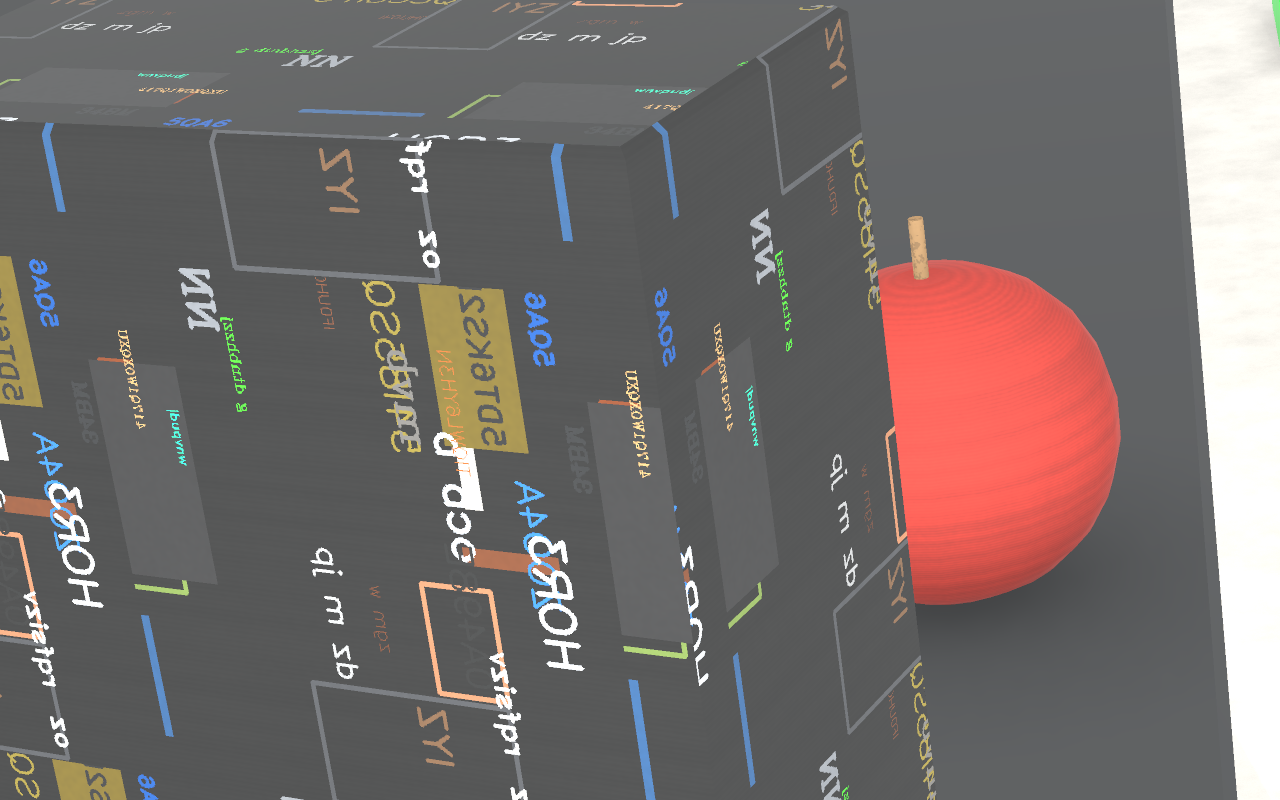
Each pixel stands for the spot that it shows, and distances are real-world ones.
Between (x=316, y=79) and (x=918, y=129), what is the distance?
1.745 ft

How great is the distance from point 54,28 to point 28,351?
36 mm

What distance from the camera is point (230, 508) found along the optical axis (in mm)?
289

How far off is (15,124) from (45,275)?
0.044 ft

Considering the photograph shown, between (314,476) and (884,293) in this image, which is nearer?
(314,476)

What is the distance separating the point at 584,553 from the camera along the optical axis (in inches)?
10.70

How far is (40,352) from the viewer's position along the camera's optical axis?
29.3 centimetres

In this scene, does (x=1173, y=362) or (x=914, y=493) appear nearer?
(x=914, y=493)

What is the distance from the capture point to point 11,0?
392mm

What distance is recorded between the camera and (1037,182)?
2.489ft

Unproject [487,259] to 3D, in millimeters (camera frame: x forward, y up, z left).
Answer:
(265, 11, 12)

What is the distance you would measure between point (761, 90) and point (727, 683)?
4.9 cm

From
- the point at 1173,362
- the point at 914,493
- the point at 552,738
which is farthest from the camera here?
the point at 1173,362

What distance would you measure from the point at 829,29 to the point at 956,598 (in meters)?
0.275

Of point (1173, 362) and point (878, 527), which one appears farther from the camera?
point (1173, 362)

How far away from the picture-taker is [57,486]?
0.299 metres

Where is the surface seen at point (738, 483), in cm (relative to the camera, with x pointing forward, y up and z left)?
(27.5, -0.7, -0.8)

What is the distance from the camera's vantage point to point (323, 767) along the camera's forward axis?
29.6cm

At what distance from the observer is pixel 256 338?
280 millimetres

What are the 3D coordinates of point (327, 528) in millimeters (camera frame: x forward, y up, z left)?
(284, -11, 26)

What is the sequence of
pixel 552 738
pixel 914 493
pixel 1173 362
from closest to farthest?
pixel 552 738, pixel 914 493, pixel 1173 362

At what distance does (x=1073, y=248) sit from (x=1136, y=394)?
0.085 metres

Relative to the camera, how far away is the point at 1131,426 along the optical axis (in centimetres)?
62.1
